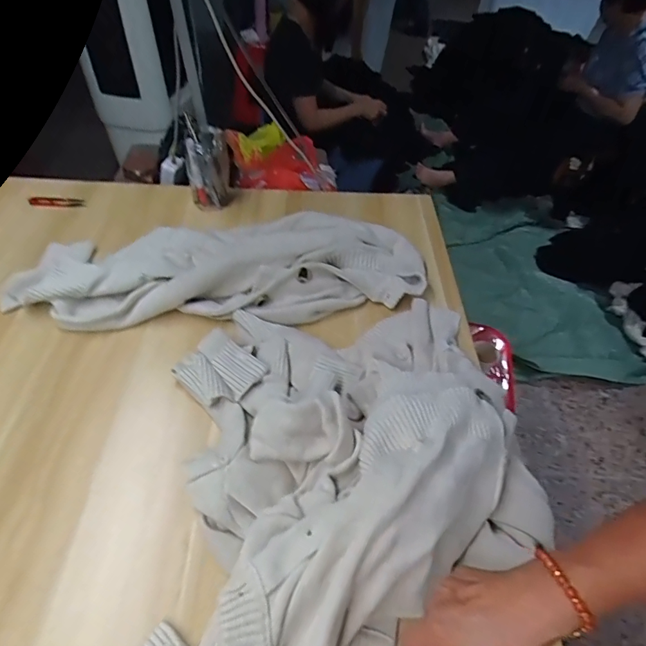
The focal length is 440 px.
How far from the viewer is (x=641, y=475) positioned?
4.402 feet

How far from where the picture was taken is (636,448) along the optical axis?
4.592 feet

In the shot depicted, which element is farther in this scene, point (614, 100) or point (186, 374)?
point (614, 100)

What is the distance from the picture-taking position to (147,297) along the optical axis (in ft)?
2.363

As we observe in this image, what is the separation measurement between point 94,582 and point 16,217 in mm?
726

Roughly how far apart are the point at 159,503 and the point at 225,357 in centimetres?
20.7

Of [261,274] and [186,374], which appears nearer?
[186,374]

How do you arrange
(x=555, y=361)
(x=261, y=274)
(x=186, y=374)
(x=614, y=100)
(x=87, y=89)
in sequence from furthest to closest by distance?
(x=614, y=100), (x=87, y=89), (x=555, y=361), (x=261, y=274), (x=186, y=374)

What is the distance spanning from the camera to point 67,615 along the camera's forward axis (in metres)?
0.480

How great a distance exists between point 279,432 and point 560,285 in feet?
5.862

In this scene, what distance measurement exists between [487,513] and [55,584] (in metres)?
0.505

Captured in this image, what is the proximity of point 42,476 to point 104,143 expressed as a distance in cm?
167.8

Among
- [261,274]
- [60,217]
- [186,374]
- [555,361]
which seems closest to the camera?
[186,374]

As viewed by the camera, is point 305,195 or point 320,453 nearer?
point 320,453

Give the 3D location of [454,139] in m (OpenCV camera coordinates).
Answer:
(0.747, -1.042, 2.472)

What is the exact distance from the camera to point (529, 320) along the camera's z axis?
1.748 meters

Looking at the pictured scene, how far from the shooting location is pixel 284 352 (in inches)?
26.94

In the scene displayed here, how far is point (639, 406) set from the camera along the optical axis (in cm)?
152.7

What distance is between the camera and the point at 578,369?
1557 millimetres

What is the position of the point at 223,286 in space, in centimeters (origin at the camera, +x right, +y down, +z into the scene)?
(-17.0, -6.3, 74.5)

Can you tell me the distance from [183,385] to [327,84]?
166.5cm

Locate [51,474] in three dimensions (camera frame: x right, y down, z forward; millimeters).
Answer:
(-350, 195, 562)

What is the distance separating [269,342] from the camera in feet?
2.286
